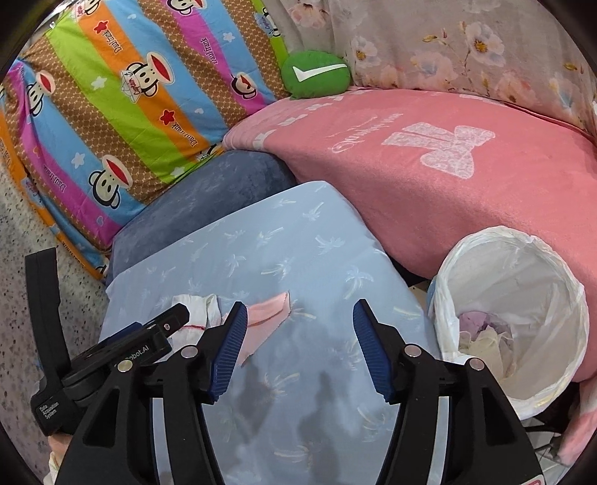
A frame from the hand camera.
The spot at pixel (389, 160) appears at a camera distance of 15.4in.
Between the spot at pixel (358, 376) and the spot at pixel (126, 352), the nearer to the camera turns out to be the spot at pixel (126, 352).
Comparing how far the spot at pixel (281, 443) and the spot at pixel (389, 124) are from the camera, the farther is the spot at pixel (389, 124).
Between the spot at pixel (178, 249) and the spot at pixel (389, 160), the distance is 19.8in.
The spot at pixel (318, 428) sits 7.3in from the camera.
The depth of the spot at pixel (178, 249) is 19.9in.
